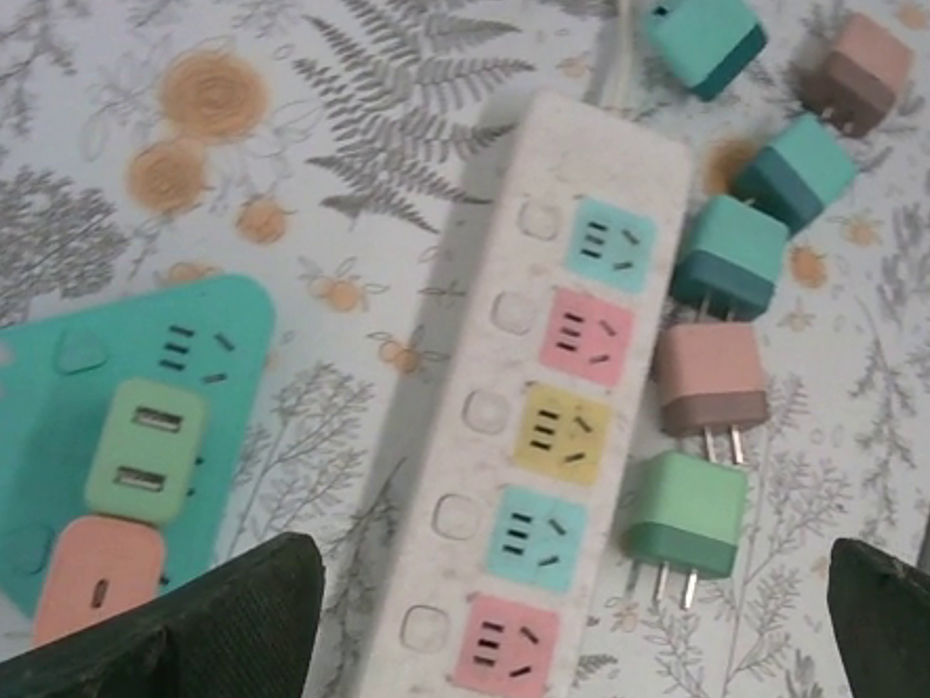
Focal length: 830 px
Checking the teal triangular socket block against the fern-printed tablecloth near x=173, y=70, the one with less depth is the teal triangular socket block.
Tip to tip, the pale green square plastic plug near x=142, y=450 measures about 4.0 cm.
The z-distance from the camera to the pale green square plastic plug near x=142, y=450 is 23.6 cm.
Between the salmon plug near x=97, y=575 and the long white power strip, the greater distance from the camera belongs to the long white power strip.
